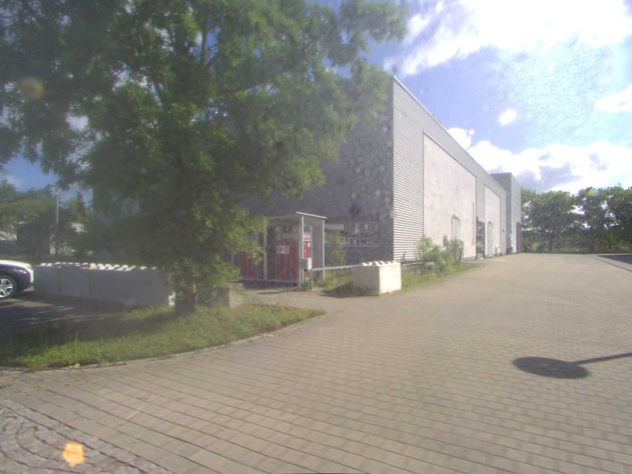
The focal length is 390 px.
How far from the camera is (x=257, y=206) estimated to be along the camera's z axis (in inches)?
861

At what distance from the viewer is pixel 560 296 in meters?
10.6

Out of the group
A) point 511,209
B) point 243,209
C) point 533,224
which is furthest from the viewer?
point 533,224

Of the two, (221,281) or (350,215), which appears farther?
(350,215)

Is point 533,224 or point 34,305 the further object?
point 533,224

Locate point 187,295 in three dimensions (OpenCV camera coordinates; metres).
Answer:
(-2.29, 1.01, 6.98)

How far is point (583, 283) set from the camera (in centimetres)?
1386

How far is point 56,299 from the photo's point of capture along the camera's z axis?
1056 centimetres

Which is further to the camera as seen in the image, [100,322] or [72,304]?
[72,304]

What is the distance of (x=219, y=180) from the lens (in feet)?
20.8

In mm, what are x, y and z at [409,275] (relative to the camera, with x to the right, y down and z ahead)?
(3389, 1345, 13957)

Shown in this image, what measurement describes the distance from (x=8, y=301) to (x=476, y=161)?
34.2 meters

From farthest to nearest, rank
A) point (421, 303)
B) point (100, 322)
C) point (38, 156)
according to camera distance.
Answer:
point (421, 303) → point (100, 322) → point (38, 156)

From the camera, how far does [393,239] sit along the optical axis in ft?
57.4

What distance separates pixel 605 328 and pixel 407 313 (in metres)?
3.38

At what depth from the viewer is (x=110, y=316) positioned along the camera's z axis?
754 centimetres

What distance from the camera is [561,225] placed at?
244 feet

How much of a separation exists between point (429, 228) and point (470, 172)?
517 inches

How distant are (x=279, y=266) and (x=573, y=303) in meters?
8.28

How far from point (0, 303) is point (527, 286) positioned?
15.5 meters

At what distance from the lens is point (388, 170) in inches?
697

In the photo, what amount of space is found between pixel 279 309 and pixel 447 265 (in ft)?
49.4

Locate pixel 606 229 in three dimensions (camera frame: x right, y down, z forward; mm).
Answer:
(56481, -1464, 74353)
